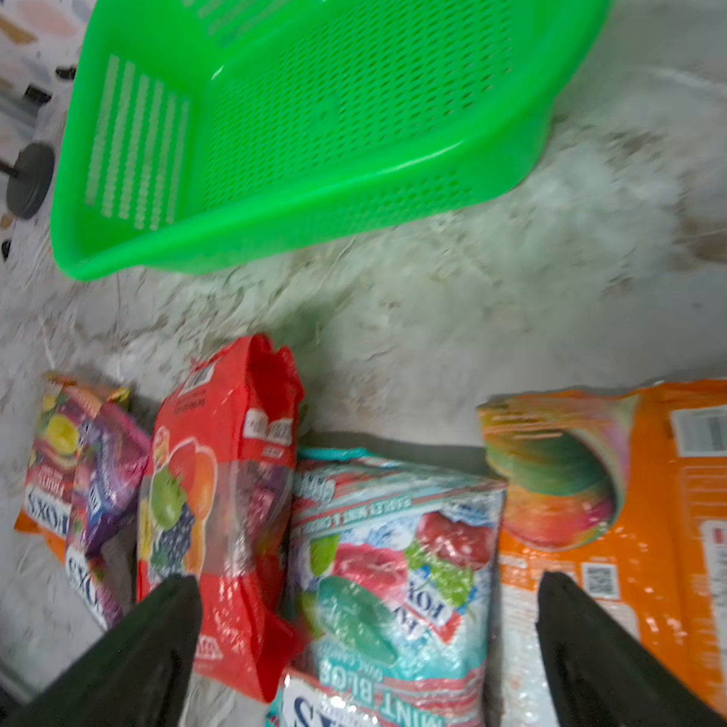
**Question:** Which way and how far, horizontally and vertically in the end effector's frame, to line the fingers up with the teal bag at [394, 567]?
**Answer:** The gripper should go 0.011 m right and 0.081 m down.

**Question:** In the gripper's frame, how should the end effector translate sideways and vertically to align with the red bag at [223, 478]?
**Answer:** Aligning the claw with the red bag at [223, 478] in the end effector's frame takes 0.077 m left and 0.057 m down.

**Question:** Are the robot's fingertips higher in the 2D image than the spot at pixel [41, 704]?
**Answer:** Yes.

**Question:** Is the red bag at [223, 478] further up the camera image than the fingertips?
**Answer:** Yes.

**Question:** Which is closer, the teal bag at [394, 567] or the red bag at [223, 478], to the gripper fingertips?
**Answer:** The nearer one: the teal bag.

